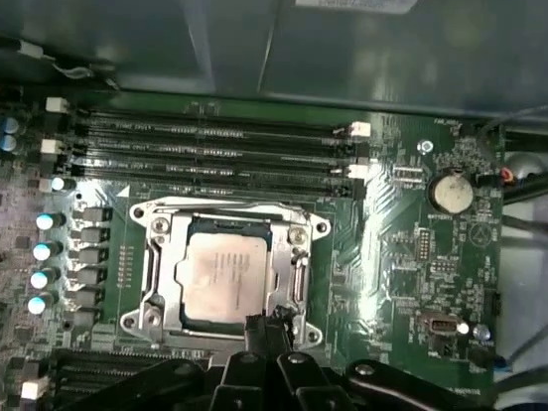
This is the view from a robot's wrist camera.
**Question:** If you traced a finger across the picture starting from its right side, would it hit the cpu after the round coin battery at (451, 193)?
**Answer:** Yes

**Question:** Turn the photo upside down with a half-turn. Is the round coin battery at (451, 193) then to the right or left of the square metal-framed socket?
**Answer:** Left

